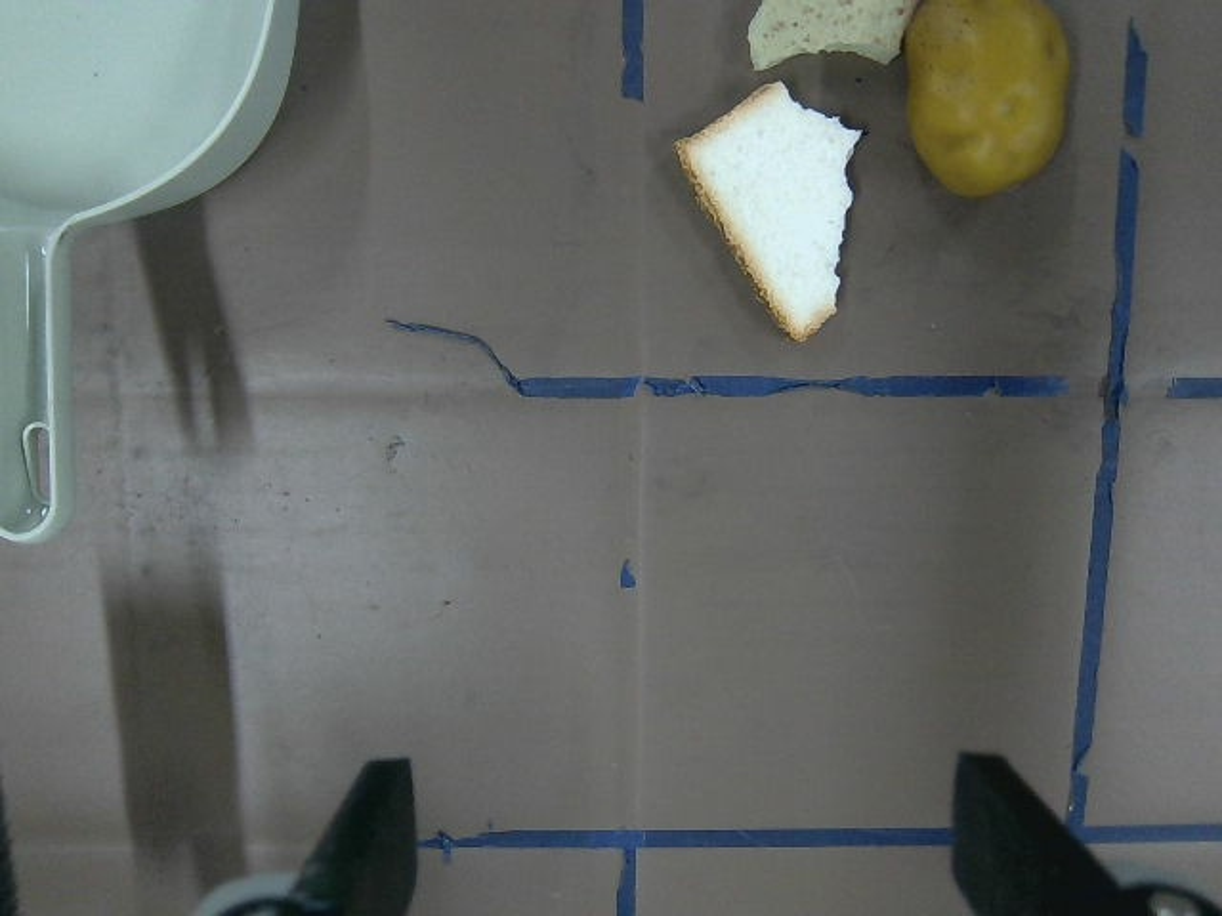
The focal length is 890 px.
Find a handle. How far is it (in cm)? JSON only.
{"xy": [35, 348], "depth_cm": 36.3}
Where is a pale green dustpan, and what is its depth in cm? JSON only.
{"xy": [134, 100], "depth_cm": 41.1}
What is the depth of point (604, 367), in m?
0.43
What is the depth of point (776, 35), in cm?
40.6
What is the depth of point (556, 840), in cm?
47.2
